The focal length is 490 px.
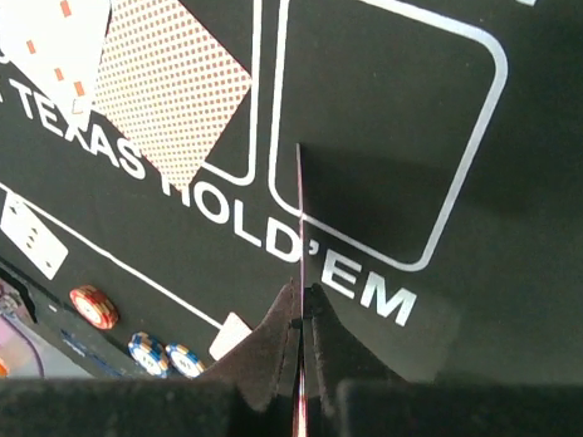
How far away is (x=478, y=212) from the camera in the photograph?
15.6 cm

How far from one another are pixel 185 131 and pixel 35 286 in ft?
1.258

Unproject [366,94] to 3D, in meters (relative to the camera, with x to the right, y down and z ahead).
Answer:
(0.023, -0.039, 0.155)

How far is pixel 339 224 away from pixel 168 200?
10.3 cm

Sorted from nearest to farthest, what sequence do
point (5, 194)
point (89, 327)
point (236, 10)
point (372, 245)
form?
point (236, 10) → point (372, 245) → point (5, 194) → point (89, 327)

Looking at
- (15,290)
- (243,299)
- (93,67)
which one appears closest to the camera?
(93,67)

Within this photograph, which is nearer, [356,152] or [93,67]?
[356,152]

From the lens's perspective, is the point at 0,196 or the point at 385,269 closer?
the point at 385,269

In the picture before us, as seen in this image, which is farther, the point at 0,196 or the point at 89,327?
the point at 89,327

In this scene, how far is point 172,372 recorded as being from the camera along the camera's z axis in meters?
0.390

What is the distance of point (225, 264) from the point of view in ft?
0.855

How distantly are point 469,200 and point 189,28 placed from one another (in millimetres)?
116

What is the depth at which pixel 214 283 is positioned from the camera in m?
0.280

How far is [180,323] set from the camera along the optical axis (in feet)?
1.119

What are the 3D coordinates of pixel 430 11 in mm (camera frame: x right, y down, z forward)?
(37, -54, 129)

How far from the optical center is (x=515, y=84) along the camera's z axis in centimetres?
12.7

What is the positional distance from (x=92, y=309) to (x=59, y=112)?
0.181m

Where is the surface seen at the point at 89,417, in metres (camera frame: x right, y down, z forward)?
(-0.013, 0.013, 0.032)

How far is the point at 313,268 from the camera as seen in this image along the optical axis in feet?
0.723

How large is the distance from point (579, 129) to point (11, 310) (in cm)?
65.3

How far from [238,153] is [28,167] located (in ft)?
0.655

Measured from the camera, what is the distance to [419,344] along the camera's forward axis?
0.209 meters

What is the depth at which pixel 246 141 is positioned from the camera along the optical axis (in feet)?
0.649
